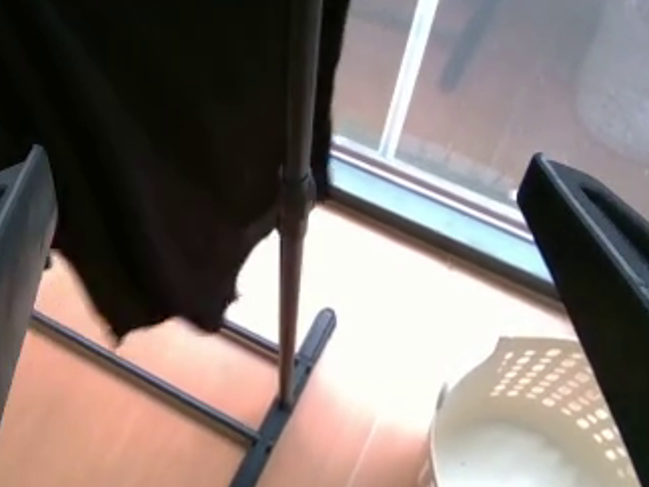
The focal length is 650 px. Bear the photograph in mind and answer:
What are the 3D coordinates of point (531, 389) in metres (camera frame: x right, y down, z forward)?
(0.351, 0.250, 1.171)

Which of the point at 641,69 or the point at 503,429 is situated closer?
the point at 641,69

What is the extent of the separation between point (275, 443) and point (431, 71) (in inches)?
28.84

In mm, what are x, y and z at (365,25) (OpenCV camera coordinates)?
(74, -397, 1169)

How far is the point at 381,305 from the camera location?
1356 millimetres

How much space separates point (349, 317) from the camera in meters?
1.336

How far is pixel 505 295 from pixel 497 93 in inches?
17.57

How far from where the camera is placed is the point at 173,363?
4.102 ft

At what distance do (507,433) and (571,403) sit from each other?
0.131 meters

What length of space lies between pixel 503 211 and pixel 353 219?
1.029 feet

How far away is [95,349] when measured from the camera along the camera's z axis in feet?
4.061

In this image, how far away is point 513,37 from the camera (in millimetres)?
1048

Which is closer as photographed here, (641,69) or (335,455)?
(641,69)

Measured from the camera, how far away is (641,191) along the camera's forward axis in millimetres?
1190

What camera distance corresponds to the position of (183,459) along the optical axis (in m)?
1.176

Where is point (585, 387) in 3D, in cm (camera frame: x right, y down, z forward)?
(41.5, 23.0, 110.3)

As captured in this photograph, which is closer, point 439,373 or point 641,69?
point 641,69

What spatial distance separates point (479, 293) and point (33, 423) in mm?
929

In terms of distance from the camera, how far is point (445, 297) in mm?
1380

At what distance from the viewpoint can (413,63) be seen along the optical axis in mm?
1200

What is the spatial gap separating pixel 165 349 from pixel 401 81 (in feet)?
2.290
